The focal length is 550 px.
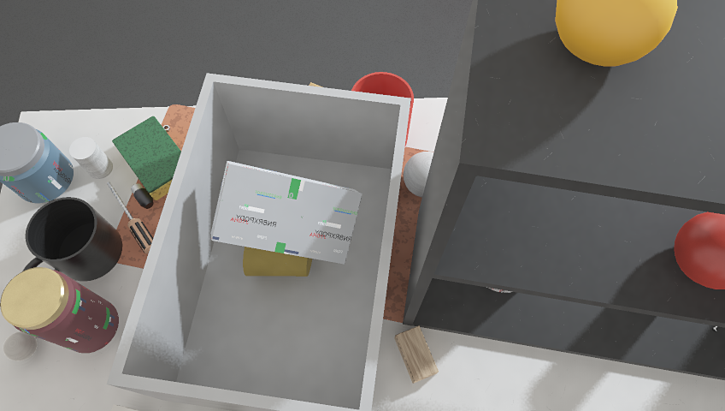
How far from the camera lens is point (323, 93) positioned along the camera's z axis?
68.0cm

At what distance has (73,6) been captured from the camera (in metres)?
2.00

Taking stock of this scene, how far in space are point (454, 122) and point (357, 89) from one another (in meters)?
0.39

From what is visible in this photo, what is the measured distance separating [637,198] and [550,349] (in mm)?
443

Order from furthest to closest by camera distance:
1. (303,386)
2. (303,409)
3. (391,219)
(303,386), (391,219), (303,409)

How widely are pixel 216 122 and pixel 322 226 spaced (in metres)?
0.20

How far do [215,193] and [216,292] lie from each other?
5.30 inches

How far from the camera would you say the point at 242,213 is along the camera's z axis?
63.6 cm

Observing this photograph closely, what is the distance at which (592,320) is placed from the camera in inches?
28.50

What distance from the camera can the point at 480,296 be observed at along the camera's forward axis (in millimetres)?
736

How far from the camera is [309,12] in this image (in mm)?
1998

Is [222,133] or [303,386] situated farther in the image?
[222,133]

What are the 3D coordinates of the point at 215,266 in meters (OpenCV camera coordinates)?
(-0.204, 0.085, 0.760)

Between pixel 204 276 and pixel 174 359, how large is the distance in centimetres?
12.0

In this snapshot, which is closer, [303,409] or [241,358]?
[303,409]

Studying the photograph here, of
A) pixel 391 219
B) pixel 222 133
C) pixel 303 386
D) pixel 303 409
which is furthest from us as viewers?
pixel 222 133

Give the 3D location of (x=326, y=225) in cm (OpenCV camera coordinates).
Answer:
(-4.4, 2.5, 66.7)

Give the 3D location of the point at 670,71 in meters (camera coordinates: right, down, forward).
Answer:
(0.202, -0.088, 0.358)

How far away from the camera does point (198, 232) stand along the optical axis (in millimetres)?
706

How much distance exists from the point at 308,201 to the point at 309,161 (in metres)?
0.19

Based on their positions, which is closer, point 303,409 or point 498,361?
point 303,409

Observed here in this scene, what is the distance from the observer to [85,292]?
0.64 m

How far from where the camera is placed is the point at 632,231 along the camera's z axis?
544mm
